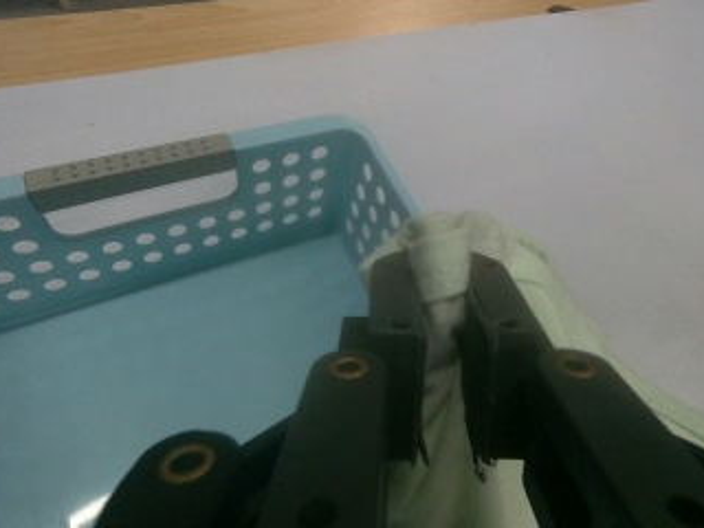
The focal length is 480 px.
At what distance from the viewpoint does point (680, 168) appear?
1.252ft

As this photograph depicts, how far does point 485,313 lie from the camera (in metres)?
0.082

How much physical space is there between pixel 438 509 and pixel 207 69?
34.9 centimetres

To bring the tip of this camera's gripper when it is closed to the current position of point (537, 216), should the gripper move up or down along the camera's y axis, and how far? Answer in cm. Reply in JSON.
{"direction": "up", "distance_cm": 4.1}

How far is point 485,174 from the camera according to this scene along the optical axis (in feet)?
1.129

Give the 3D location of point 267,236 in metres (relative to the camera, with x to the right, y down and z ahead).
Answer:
(-0.047, -0.016, 0.276)

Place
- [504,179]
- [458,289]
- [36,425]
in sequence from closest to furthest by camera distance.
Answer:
1. [458,289]
2. [36,425]
3. [504,179]

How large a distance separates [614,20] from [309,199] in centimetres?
42.7

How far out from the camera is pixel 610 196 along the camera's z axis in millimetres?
353

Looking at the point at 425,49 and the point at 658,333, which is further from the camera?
the point at 425,49

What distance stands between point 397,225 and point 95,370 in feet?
0.530

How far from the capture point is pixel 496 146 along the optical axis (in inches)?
14.18

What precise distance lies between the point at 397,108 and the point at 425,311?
29.9cm

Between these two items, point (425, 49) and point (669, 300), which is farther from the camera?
point (425, 49)

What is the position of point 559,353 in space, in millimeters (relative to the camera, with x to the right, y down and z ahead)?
(33, 14, 72)

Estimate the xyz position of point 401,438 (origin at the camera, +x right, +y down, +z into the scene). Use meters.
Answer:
(0.008, 0.029, 0.078)

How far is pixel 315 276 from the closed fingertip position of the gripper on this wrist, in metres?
0.173

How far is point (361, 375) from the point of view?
0.228ft

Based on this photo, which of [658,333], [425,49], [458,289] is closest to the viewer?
[458,289]

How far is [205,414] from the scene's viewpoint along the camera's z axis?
236 mm

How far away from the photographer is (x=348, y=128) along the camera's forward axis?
0.232m

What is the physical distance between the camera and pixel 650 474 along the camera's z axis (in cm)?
4.9

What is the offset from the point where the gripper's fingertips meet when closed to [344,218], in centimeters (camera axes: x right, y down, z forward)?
(-2.2, -3.4, 16.7)

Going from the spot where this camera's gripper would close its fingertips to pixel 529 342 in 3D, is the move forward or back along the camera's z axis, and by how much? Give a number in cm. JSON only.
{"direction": "back", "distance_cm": 3.8}

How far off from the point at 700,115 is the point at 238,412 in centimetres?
47.4

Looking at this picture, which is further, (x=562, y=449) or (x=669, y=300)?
(x=669, y=300)

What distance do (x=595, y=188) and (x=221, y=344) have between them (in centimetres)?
29.2
